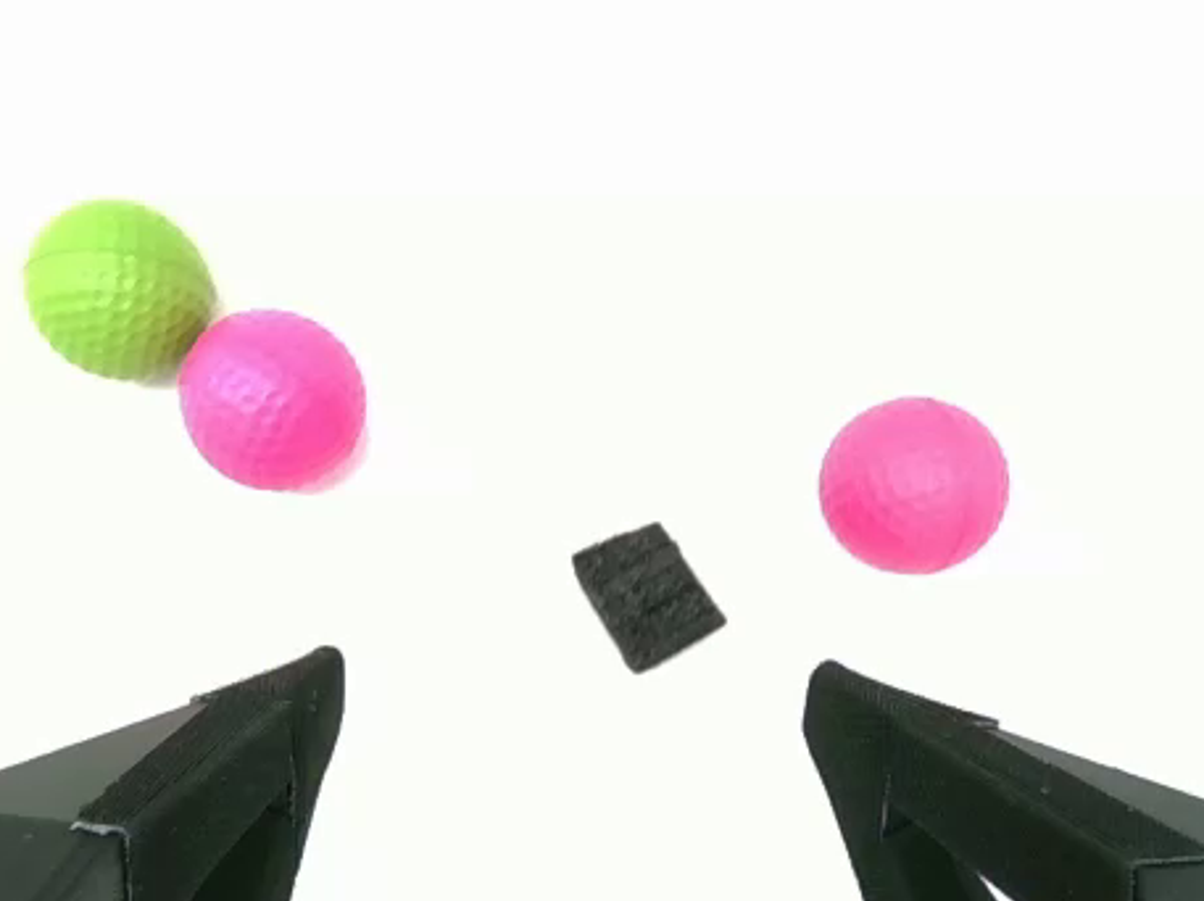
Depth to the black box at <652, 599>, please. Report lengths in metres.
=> 0.266
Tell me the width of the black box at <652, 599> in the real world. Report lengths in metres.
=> 0.025
